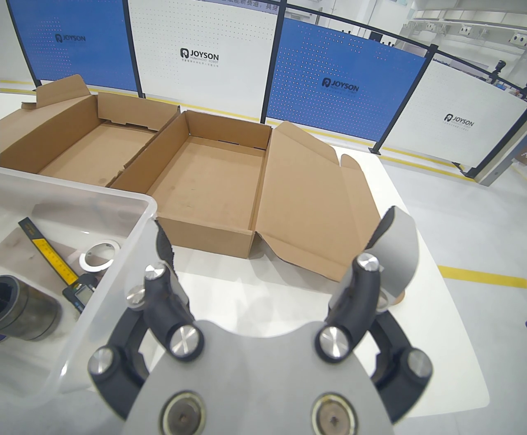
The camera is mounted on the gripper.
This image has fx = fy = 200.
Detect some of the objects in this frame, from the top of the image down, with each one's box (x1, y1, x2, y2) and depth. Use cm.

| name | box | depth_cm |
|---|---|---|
| white partition panel | [128, 0, 276, 120] | 195.2 |
| blue partition panel | [267, 19, 424, 141] | 198.0 |
| white partition panel | [385, 61, 527, 167] | 200.6 |
| open cardboard box | [0, 75, 180, 186] | 40.5 |
| open cardboard box | [111, 111, 380, 281] | 40.5 |
| white ring | [79, 239, 120, 273] | 23.8 |

